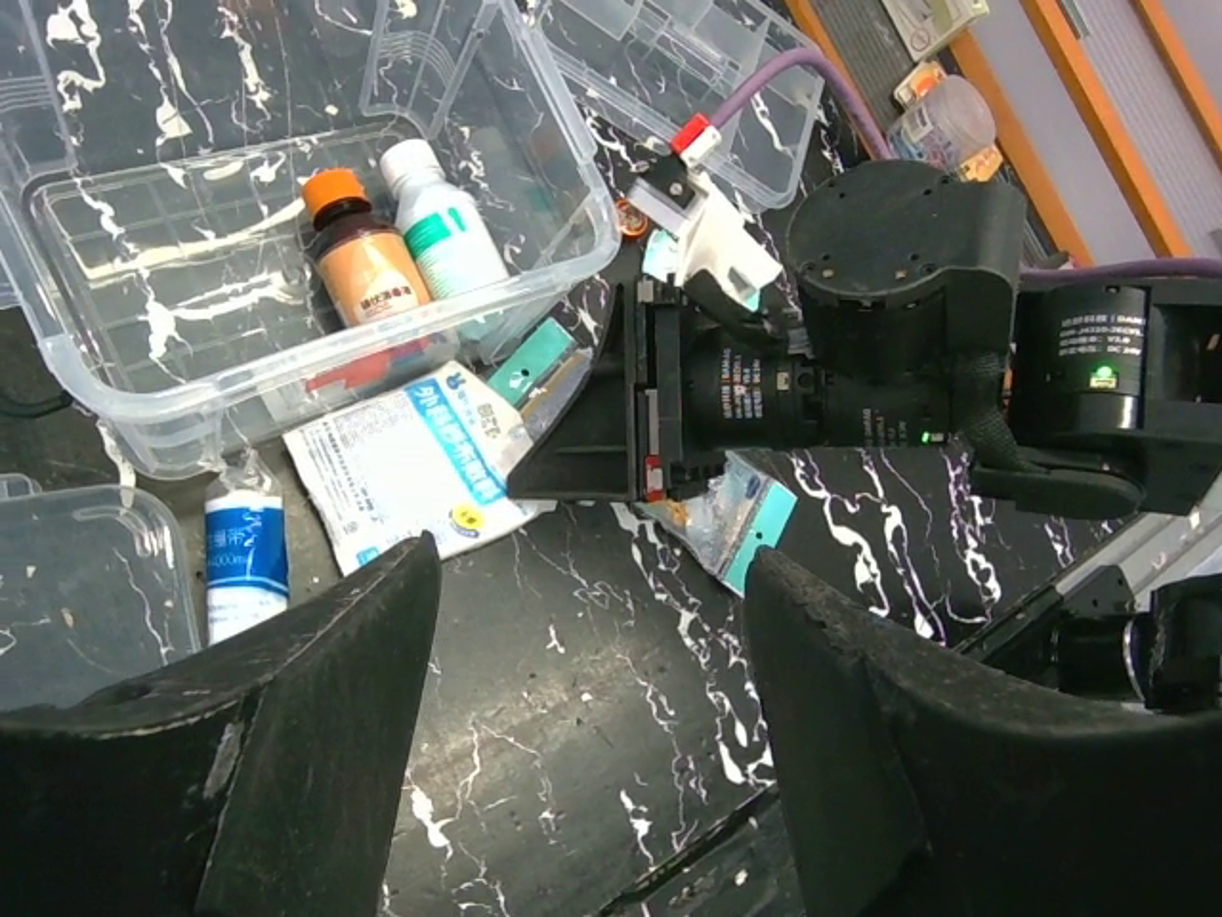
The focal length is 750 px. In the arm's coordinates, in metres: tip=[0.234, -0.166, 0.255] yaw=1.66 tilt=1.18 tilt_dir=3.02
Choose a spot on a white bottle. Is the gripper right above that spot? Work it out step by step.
White bottle: pixel (451, 247)
Where the gripper would land: (371, 620)
Gap right in the picture ≈ 0.016 m
Gap up in the picture ≈ 0.179 m
Picture right, in the arm's axes = (cos(yaw), sin(yaw)) = (cos(1.66), sin(1.66)) = (-0.089, 0.996)
Picture up, in the arm's axes = (-sin(yaw), cos(yaw)) = (-0.996, -0.089)
Move = gap right * picture right + gap up * picture up = 0.016 * (-0.089, 0.996) + 0.179 * (-0.996, -0.089) = (-0.180, 0.000) m
Goal = tip + move = (0.234, -0.166) + (-0.180, 0.000) = (0.054, -0.166) m
Length of the move = sqrt((-0.180)^2 + 0.000^2) = 0.180 m
Lined up (within 0.02 m)? 0.180 >= 0.02, so no
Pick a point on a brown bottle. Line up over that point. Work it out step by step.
Brown bottle: pixel (367, 268)
Where the gripper would land: (371, 620)
Gap right in the picture ≈ -0.022 m
Gap up in the picture ≈ 0.159 m
Picture right, in the arm's axes = (cos(yaw), sin(yaw)) = (cos(1.66), sin(1.66)) = (-0.089, 0.996)
Picture up, in the arm's axes = (-sin(yaw), cos(yaw)) = (-0.996, -0.089)
Move = gap right * picture right + gap up * picture up = -0.022 * (-0.089, 0.996) + 0.159 * (-0.996, -0.089) = (-0.156, -0.036) m
Goal = tip + move = (0.234, -0.166) + (-0.156, -0.036) = (0.078, -0.202) m
Length of the move = sqrt((-0.156)^2 + (-0.036)^2) = 0.160 m
Lined up to begin with (within 0.02 m)? 0.160 >= 0.02, so no
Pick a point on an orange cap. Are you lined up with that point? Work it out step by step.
Orange cap: pixel (329, 186)
Where the gripper would land: (371, 620)
Gap right in the picture ≈ -0.043 m
Gap up in the picture ≈ 0.202 m
Picture right, in the arm's axes = (cos(yaw), sin(yaw)) = (cos(1.66), sin(1.66)) = (-0.089, 0.996)
Picture up, in the arm's axes = (-sin(yaw), cos(yaw)) = (-0.996, -0.089)
Move = gap right * picture right + gap up * picture up = -0.043 * (-0.089, 0.996) + 0.202 * (-0.996, -0.089) = (-0.197, -0.061) m
Goal = tip + move = (0.234, -0.166) + (-0.197, -0.061) = (0.037, -0.227) m
Length of the move = sqrt((-0.197)^2 + (-0.061)^2) = 0.206 m
Lined up (within 0.02 m)? 0.206 >= 0.02, so no
